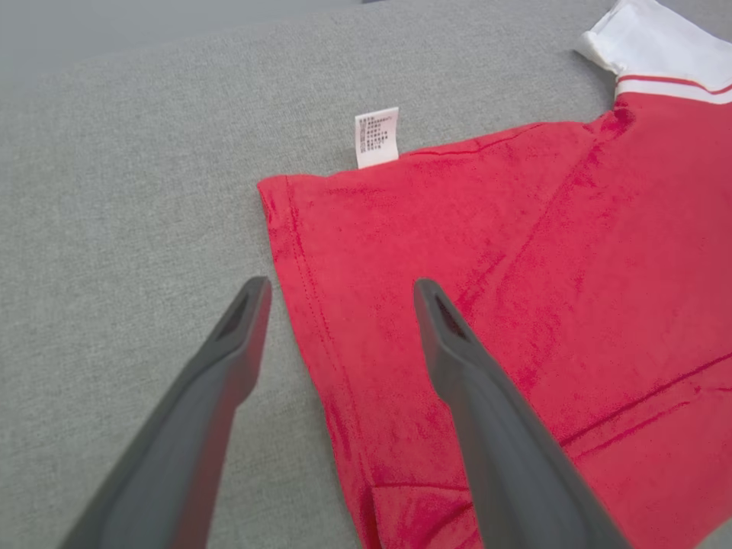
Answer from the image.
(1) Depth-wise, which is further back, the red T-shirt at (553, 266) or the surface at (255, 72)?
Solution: The surface at (255, 72).
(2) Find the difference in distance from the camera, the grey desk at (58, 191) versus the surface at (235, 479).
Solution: Approx. 4.7 cm.
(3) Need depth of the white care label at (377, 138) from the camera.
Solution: Approx. 22.7 cm.
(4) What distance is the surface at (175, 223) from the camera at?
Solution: Approx. 21.0 cm.
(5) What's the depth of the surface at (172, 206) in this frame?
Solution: Approx. 21.4 cm.
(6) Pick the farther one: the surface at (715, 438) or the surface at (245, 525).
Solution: The surface at (715, 438).
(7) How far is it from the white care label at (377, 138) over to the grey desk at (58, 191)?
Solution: Approx. 19.8 cm.
